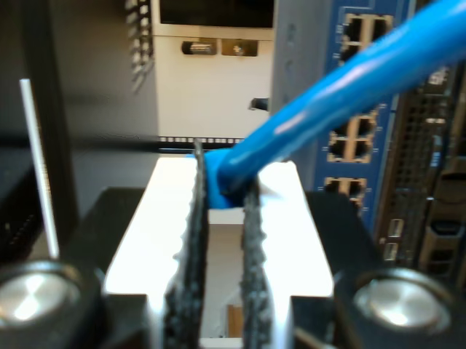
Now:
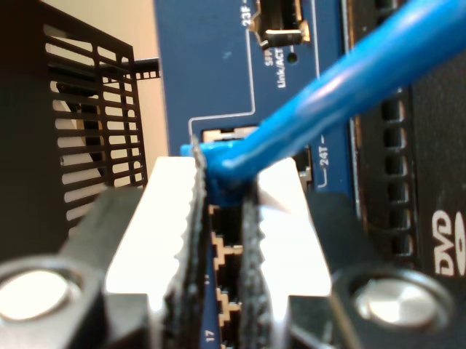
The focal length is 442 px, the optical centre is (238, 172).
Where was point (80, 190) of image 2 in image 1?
[134, 26]
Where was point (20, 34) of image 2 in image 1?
out of view
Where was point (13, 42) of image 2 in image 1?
out of view
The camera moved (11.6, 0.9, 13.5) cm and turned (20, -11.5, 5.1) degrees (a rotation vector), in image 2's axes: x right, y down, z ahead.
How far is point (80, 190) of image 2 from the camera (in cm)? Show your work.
In image 1: (134, 26)
Lens distortion: small
Corrected for the turn = (134, 26) rotated by (-20, 11.5, -5.1) degrees = (223, 192)
Shift in x = 223 - 80 = 143 px
Pixels from centre = 223 - 238 = -15 px
Depth = (focal length * move right - pixels from centre * move ahead) / shift = (442 * 11.6 - (-15) * 13.5) / 143 = (5127.2 - (-202.5)) / 143 = 5329.7 / 143 = 37.3 cm
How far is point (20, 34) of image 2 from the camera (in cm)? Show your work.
In image 1: out of view, so can't triangulate
Estimated depth ~ 31.5 cm
